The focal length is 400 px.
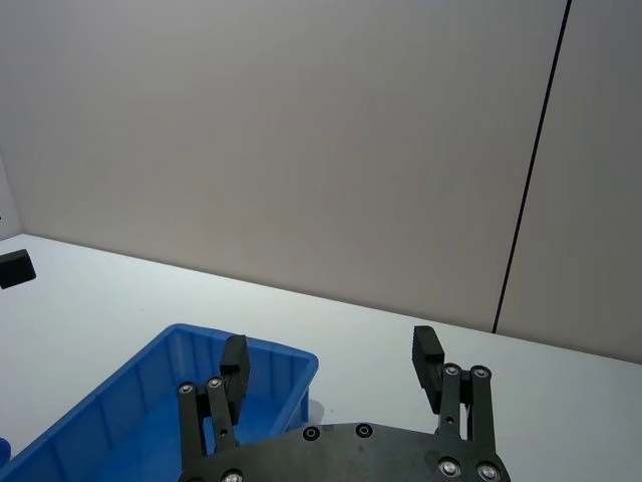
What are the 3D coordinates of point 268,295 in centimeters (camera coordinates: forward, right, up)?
(64.1, -8.2, -8.8)

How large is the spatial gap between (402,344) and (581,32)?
0.408 metres

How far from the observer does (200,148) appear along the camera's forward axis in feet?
2.084

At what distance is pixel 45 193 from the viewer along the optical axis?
818 mm

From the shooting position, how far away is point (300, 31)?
0.516 m

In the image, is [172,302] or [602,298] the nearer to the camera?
[602,298]

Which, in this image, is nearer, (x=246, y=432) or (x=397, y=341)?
(x=246, y=432)

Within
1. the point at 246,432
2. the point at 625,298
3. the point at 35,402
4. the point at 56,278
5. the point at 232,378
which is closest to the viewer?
the point at 232,378

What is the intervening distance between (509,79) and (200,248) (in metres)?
0.543

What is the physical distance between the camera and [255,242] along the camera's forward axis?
661mm

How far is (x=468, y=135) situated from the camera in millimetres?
483

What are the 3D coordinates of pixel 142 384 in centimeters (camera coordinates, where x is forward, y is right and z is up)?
(39.4, -17.7, -14.3)

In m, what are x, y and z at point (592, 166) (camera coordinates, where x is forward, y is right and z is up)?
(0.442, 0.308, 0.085)

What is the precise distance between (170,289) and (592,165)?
0.616 m

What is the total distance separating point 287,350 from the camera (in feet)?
1.323

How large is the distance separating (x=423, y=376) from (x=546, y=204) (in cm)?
41.1

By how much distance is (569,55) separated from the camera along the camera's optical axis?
41.7cm

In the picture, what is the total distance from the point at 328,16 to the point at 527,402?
51.5cm

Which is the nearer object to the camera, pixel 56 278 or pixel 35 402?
pixel 35 402

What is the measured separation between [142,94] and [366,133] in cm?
37.9

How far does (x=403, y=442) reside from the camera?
0.331 ft

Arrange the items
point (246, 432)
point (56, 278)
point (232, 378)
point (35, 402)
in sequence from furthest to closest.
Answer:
point (56, 278), point (35, 402), point (246, 432), point (232, 378)

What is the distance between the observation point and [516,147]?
0.467m
